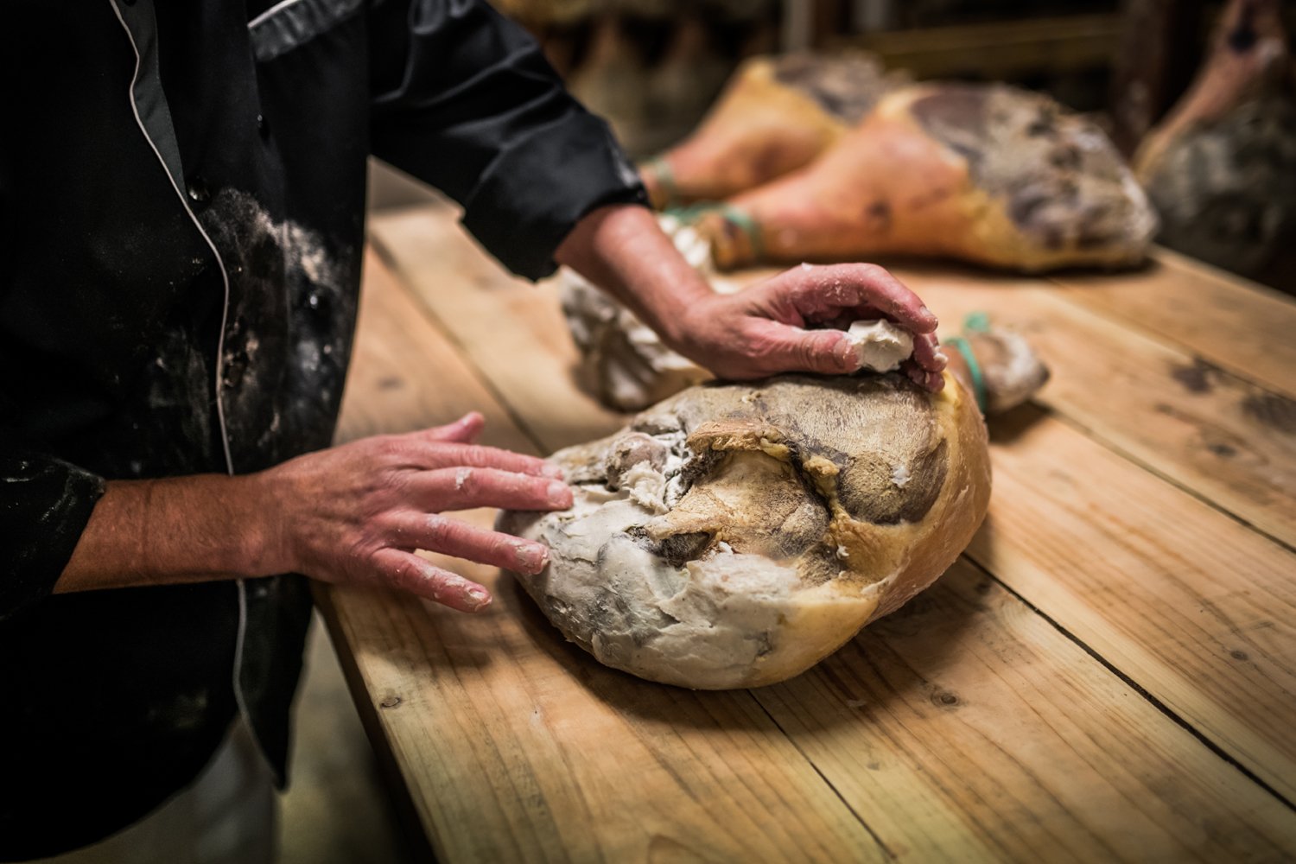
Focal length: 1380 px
What's the distance from my viewpoint to the cured ham leg at (759, 524) (centimetres)? Digits only.
Answer:
83.3
